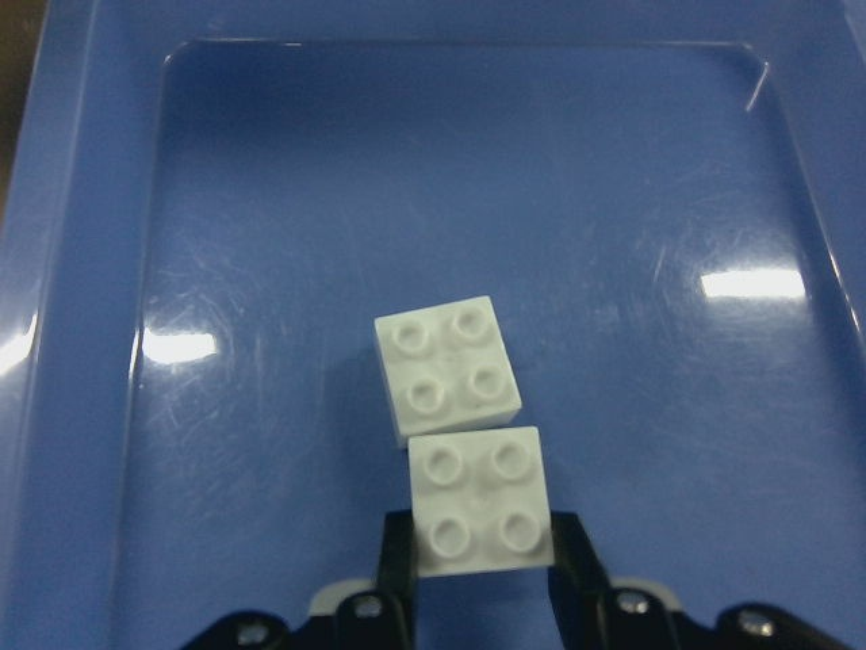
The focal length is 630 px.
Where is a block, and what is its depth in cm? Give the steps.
Pixel: (479, 493)
Endpoints: (473, 431), (486, 570)
Size in pixels = sqrt((486 - 473)**2 + (570 - 431)**2) = 140 px
True size ~ 3.1 cm
Depth = focal length * true size / size in pixels = 630 * 3.1 / 140 = 13.9 cm
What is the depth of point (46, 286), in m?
0.149
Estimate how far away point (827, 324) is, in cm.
19.4
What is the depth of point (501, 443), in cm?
14.7
